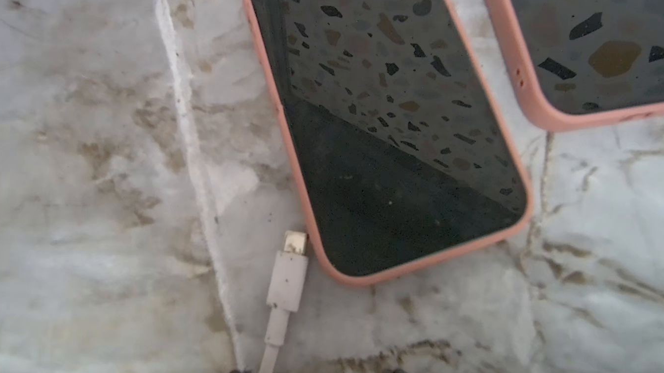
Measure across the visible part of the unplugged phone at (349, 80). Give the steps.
True size ≈ 7.3 cm
Edges: (274, 102), (467, 46)
Size in pixels = sqrt((467 - 274)^2 + (102 - 46)^2) = 201 px
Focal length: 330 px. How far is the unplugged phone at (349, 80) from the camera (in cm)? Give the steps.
Depth = focal length * true size / size in pixels = 330 * 7.3 / 201 = 12.0 cm
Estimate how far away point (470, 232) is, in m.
0.10
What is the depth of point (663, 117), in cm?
12.9
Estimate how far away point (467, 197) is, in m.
0.11
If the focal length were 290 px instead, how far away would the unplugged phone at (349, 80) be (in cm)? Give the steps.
Depth = focal length * true size / size in pixels = 290 * 7.3 / 201 = 10.5 cm
